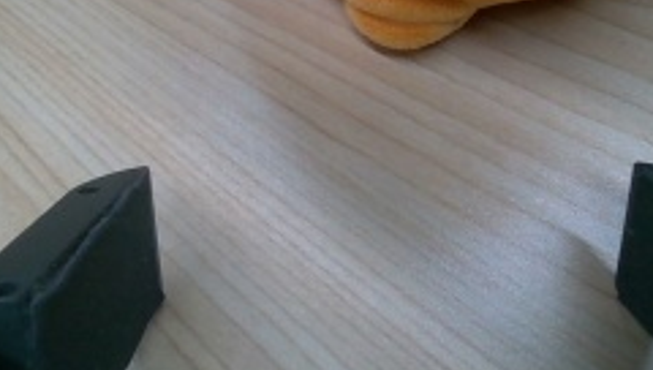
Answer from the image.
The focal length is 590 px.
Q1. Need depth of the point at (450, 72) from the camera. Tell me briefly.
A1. Its depth is about 12.5 centimeters.

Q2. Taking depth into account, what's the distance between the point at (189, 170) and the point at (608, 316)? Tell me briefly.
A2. Straight line: 8.1 centimeters.

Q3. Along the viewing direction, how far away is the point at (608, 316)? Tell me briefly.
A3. The camera is 10.3 centimeters from the point at (608, 316).

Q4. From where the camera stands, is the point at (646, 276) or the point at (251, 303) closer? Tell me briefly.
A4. The nearer one is the point at (646, 276).

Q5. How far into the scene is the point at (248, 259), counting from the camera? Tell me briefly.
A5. It's 10.8 centimeters away.

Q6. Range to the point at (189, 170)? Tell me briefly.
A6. It's about 11.6 centimeters away.

